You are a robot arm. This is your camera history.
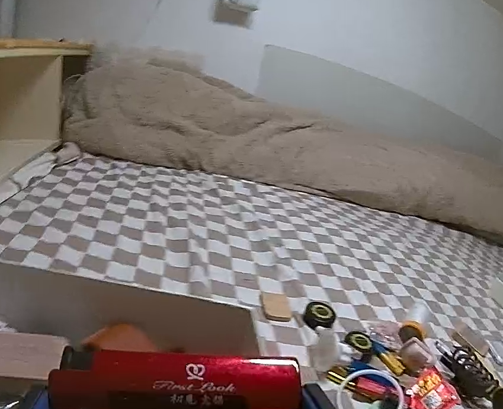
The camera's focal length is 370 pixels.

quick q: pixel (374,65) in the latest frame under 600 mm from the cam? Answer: no
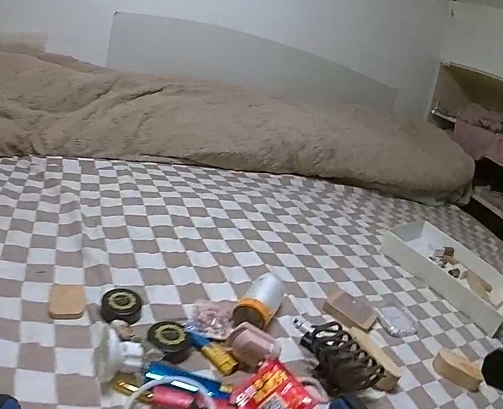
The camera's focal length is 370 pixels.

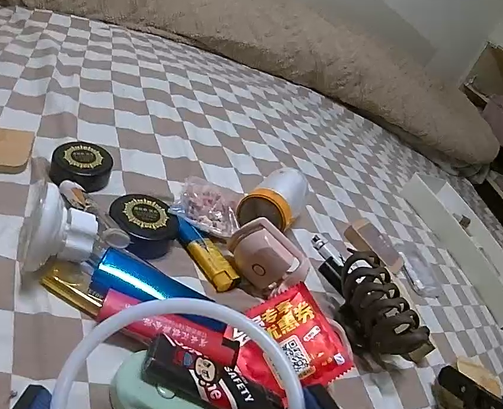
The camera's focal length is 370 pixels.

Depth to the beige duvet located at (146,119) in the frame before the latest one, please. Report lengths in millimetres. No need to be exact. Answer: I'd say 900 mm.
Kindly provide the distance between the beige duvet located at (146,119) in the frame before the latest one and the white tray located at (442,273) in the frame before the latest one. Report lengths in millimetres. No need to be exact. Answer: About 768 mm apart.
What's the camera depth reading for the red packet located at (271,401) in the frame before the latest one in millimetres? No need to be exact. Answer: The depth is 299 mm.
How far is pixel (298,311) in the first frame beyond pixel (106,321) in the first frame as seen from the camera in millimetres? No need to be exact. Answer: It's 242 mm deeper.
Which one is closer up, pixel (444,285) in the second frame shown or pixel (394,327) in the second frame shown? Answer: Going with pixel (394,327) in the second frame shown.
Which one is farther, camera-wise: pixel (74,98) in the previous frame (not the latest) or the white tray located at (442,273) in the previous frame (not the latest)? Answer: That's pixel (74,98) in the previous frame (not the latest).
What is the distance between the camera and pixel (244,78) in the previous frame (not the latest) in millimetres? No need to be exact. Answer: Approximately 1242 mm.
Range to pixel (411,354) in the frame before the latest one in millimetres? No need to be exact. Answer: That's 454 mm.
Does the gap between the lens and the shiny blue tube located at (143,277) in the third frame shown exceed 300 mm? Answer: no
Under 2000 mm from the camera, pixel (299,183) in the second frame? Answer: yes
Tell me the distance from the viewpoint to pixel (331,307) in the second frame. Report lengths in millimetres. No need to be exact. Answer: About 492 mm from the camera.
